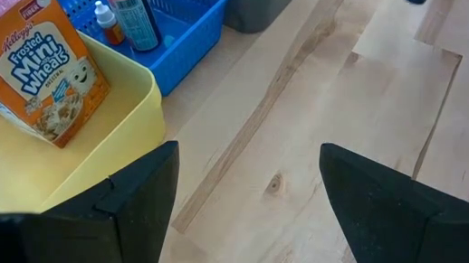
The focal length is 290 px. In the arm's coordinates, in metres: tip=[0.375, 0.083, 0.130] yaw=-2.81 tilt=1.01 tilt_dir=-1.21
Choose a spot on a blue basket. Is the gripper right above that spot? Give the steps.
Blue basket: at (187, 0)
Spot straight below the gripper: (247, 235)
Error right in the picture ≈ -0.051 m
Error up in the picture ≈ 0.214 m
Picture right, in the arm's axes = (cos(yaw), sin(yaw)) = (cos(-2.81), sin(-2.81)) = (-0.946, -0.326)
Picture up, in the arm's axes = (-sin(yaw), cos(yaw)) = (0.326, -0.946)
Move = error right · picture right + error up · picture up = -0.051 · (-0.946, -0.326) + 0.214 · (0.326, -0.946) = (0.118, -0.186) m
Goal = tip + move = (0.375, 0.083) + (0.118, -0.186) = (0.493, -0.103) m
Length of the move = √(0.118² + (-0.186)²) = 0.220 m
Lined up (within 0.02 m)? 0.220 ≥ 0.02, so no
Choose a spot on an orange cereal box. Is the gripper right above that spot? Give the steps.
Orange cereal box: at (10, 53)
Spot straight below the gripper: (247, 235)
Error right in the picture ≈ -0.146 m
Error up in the picture ≈ 0.085 m
Picture right, in the arm's axes = (cos(yaw), sin(yaw)) = (cos(-2.81), sin(-2.81)) = (-0.946, -0.326)
Picture up, in the arm's axes = (-sin(yaw), cos(yaw)) = (0.326, -0.946)
Move = error right · picture right + error up · picture up = -0.146 · (-0.946, -0.326) + 0.085 · (0.326, -0.946) = (0.166, -0.033) m
Goal = tip + move = (0.375, 0.083) + (0.166, -0.033) = (0.541, 0.050) m
Length of the move = √(0.166² + (-0.033)²) = 0.169 m
Lined up (within 0.02 m)? 0.169 ≥ 0.02, so no
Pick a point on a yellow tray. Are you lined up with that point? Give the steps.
Yellow tray: at (20, 173)
Spot straight below the gripper: (247, 235)
Error right in the picture ≈ -0.191 m
Error up in the picture ≈ 0.052 m
Picture right, in the arm's axes = (cos(yaw), sin(yaw)) = (cos(-2.81), sin(-2.81)) = (-0.946, -0.326)
Picture up, in the arm's axes = (-sin(yaw), cos(yaw)) = (0.326, -0.946)
Move = error right · picture right + error up · picture up = -0.191 · (-0.946, -0.326) + 0.052 · (0.326, -0.946) = (0.198, 0.013) m
Goal = tip + move = (0.375, 0.083) + (0.198, 0.013) = (0.573, 0.096) m
Length of the move = √(0.198² + 0.013²) = 0.198 m
Lined up (within 0.02 m)? 0.198 ≥ 0.02, so no
